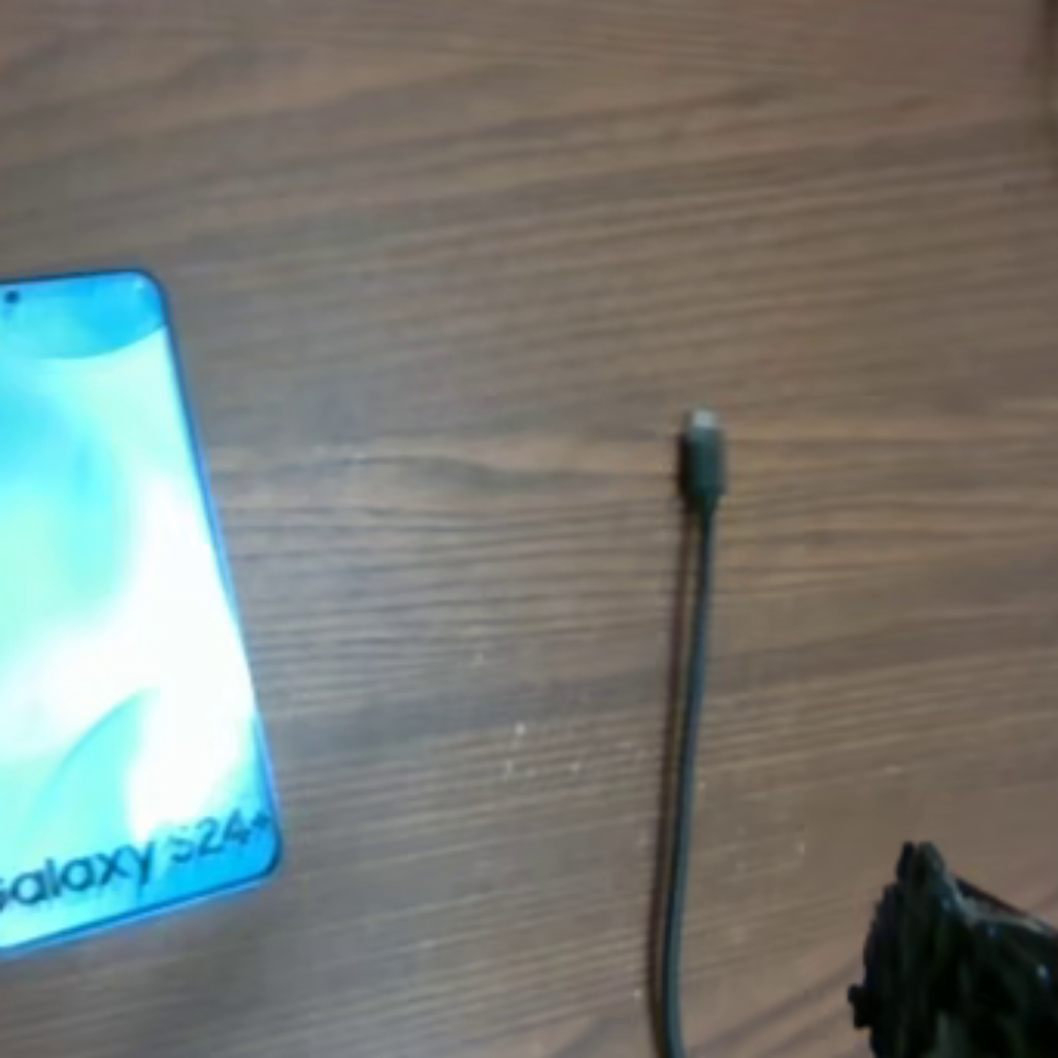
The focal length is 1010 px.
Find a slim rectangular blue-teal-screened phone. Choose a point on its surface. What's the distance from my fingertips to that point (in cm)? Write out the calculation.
Where the fingertips would meet: at (401, 914), depth ≈ 9.5 cm
Slim rectangular blue-teal-screened phone: at (69, 604), depth ≈ 23.8 cm
Ahead = object depth - fingertip depth = 23.8 - 9.5 = 14.3 cm
Right of the fingertips ≈ -8.0 cm
Down from the fingertips ≈ -2.3 cm
Straight-line distance = √(ahead² + right² + down²) = √(14.3² + (-8.0)² + (-2.3)²) = 16.5 cm
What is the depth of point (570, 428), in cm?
30.1
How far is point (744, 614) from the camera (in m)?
0.309
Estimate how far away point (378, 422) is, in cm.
28.2
